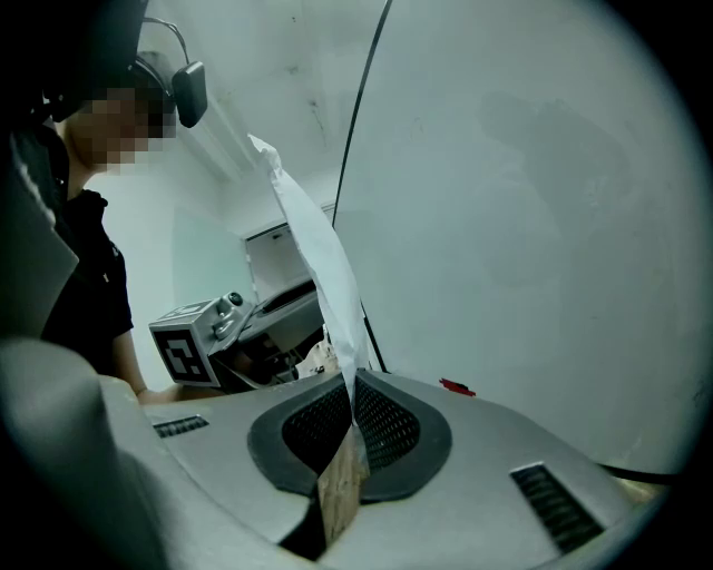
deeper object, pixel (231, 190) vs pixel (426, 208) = pixel (231, 190)
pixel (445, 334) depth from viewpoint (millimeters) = 328
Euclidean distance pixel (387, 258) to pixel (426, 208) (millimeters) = 211
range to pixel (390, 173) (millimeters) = 326
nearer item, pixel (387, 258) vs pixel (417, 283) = pixel (417, 283)
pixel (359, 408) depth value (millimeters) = 93
